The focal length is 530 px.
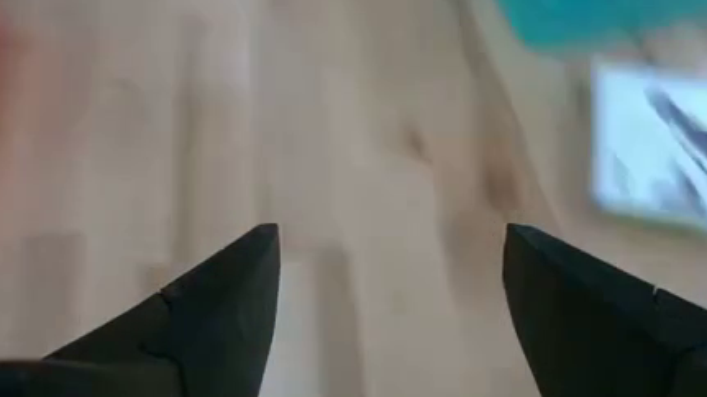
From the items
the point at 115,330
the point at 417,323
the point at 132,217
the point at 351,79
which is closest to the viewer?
the point at 115,330

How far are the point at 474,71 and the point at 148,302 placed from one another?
10.06 inches

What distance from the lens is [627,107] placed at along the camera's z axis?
0.878 feet

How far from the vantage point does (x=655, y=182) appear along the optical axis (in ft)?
0.82

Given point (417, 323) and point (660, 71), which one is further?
point (660, 71)

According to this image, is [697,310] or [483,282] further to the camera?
[483,282]

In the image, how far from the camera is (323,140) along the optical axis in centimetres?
27.9

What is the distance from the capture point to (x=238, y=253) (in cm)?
9.0

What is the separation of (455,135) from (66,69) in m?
0.22

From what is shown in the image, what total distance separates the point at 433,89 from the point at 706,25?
16.7cm

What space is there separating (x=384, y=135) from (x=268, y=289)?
0.19 m

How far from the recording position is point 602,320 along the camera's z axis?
7.4 cm

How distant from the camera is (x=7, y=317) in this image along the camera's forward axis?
244mm

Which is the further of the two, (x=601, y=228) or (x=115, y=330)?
(x=601, y=228)

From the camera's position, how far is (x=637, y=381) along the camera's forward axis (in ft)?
0.22

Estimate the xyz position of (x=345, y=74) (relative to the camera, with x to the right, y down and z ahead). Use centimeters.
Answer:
(-0.5, -6.9, 29.5)

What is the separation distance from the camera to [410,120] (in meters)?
0.28

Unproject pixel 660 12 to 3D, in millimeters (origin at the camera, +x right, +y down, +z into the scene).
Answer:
(158, -96, 269)

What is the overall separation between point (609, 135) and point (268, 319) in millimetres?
223

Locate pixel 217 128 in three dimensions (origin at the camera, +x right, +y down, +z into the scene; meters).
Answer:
(-0.072, -0.037, 0.282)

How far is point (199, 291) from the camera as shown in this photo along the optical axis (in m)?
0.08

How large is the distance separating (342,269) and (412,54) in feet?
0.42

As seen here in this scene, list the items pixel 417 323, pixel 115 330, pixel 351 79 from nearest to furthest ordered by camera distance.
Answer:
pixel 115 330
pixel 417 323
pixel 351 79
